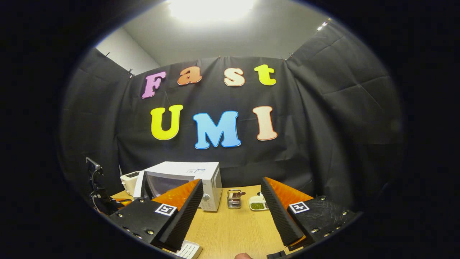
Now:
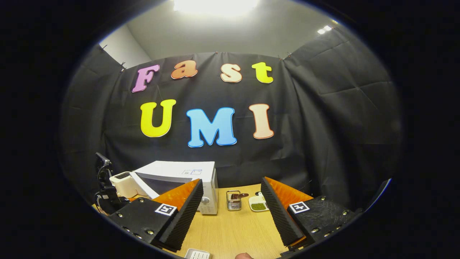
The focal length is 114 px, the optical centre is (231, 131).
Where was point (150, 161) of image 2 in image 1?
[160, 161]
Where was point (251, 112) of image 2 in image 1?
[255, 115]
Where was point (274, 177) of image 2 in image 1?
[275, 178]
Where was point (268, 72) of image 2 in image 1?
[270, 74]
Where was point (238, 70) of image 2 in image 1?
[241, 74]
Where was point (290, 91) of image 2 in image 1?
[294, 92]
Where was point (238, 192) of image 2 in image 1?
[239, 191]
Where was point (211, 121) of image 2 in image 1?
[216, 124]
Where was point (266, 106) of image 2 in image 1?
[270, 108]
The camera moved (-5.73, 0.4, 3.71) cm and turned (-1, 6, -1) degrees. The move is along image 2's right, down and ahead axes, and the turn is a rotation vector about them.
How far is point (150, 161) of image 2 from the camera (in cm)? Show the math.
Same point in image 1: (160, 161)
Lens distortion: too large to triangulate
Depth by eye ≈ 70.0 cm
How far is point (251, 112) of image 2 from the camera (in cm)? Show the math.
Same point in image 1: (255, 115)
Lens distortion: small
Corrected for the turn = (255, 115) rotated by (1, -6, 1) degrees = (243, 114)
Disparity in x = 243 - 251 = -8 px, too small to triangulate
Depth by eye ≈ 85.4 cm
